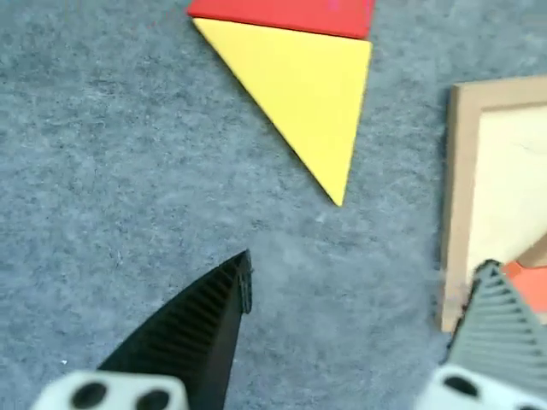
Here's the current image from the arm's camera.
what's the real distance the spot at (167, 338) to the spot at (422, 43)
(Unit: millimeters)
139 millimeters
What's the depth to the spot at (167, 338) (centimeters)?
9.1 centimeters
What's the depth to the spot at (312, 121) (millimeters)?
154 millimeters
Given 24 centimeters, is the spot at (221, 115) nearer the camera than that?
yep
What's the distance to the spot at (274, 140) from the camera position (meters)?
0.164 meters
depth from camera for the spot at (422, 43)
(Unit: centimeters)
15.1 centimeters
